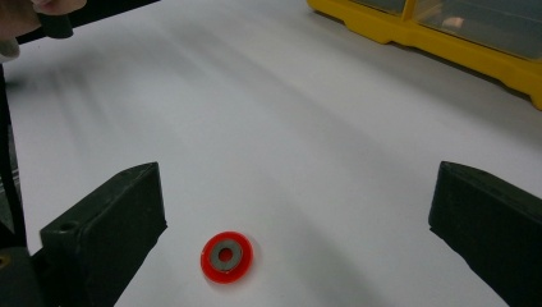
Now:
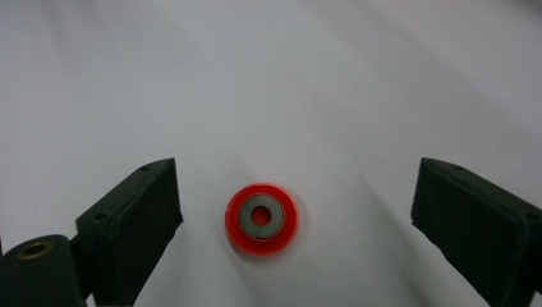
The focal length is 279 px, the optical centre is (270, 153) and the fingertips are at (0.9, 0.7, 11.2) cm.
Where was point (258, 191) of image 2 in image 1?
[224, 237]
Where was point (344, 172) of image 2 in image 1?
[288, 218]
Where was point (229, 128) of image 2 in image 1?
[204, 194]
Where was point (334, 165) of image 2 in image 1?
[281, 214]
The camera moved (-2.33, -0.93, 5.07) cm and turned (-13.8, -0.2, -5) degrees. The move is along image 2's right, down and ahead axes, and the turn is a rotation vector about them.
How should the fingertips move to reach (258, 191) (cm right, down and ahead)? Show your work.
In image 1: (224, 237)
Lens distortion: small
Corrected for the turn = (224, 237) rotated by (13.8, 0.2, 5) degrees = (223, 163)
Parallax in x = 223 − 258 = -35 px
Pixels from centre = 223 − 270 = -47 px
Depth = (focal length × move right − pixels from centre × move ahead) / parallax = (279 × (-2.33) − (-47) × 5.07) / (-35) = (-650.07 − (-238.29)) / (-35) = -411.78 / (-35) = 11.8 cm
Right of the camera = (x − centre x) × depth / focal length = (258 − 270) × 11.8 / 279 = -0.5 cm
Down from the camera = (y − centre y) × depth / focal length = (191 − 153) × 11.8 / 279 = 1.6 cm
Offset = (right, down, depth) − fingertips = (-0.5, 1.6, 11.8) − (0.9, 0.7, 11.2) = (-1.4, 0.9, 0.6) cm
Would the fingertips close on that exact spot? maybe
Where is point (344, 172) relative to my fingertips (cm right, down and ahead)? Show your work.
In image 1: (288, 218)
Lens distortion: small
Corrected for the turn = (288, 218) rotated by (13.8, 0.2, 5) degrees = (286, 151)
Parallax in x = 286 − 344 = -58 px
Pixels from centre = 286 − 270 = 16 px
Depth = (focal length × move right − pixels from centre × move ahead) / parallax = (279 × (-2.33) − 16 × 5.07) / (-58) = (-650.07 − 81.12) / (-58) = -731.19 / (-58) = 12.6 cm
Right of the camera = (x − centre x) × depth / focal length = (344 − 270) × 12.6 / 279 = 3.3 cm
Down from the camera = (y − centre y) × depth / focal length = (172 − 153) × 12.6 / 279 = 0.9 cm
Offset = (right, down, depth) − fingertips = (3.3, 0.9, 12.6) − (0.9, 0.7, 11.2) = (2.4, 0.2, 1.4) cm
Would the fingertips close on that exact spot? maybe
